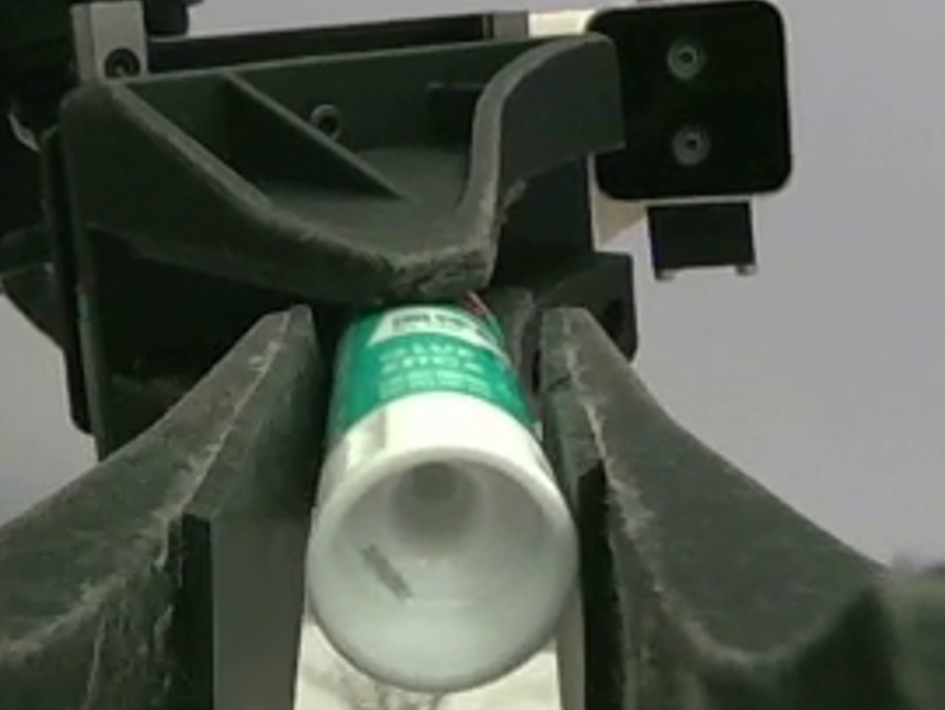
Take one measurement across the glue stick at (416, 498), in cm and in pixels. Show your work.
Physical size ≈ 1.9 cm
Opposite edges: (320, 498), (565, 498)
Apparent size = 565 − 320 = 245 px
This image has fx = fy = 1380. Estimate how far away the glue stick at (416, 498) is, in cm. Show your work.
Distance = focal length × physical size / apparent size = 1380 × 1.9 / 245 = 10.7 cm
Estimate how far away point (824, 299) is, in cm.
80.9
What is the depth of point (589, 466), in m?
0.101
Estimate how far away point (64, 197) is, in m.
0.209
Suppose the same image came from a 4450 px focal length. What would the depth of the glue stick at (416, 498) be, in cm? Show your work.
Distance = focal length × physical size / apparent size = 4450 × 1.9 / 245 = 34.5 cm
